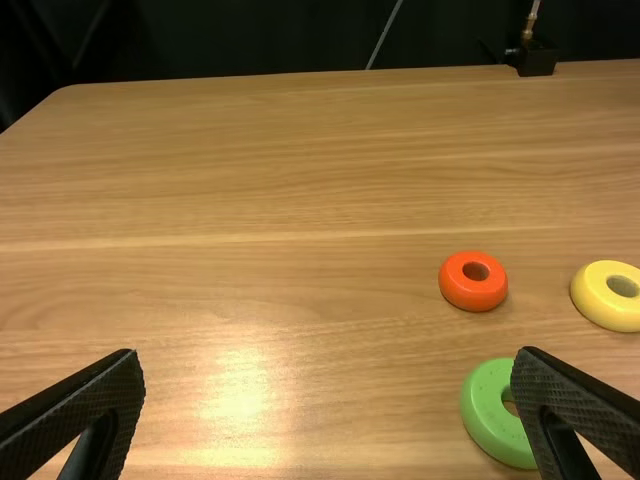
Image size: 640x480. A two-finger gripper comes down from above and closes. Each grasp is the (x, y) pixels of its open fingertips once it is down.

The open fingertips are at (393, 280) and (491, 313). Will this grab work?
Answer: No

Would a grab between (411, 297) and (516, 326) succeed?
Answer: No

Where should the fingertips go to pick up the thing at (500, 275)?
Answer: [[422, 273], [521, 305]]

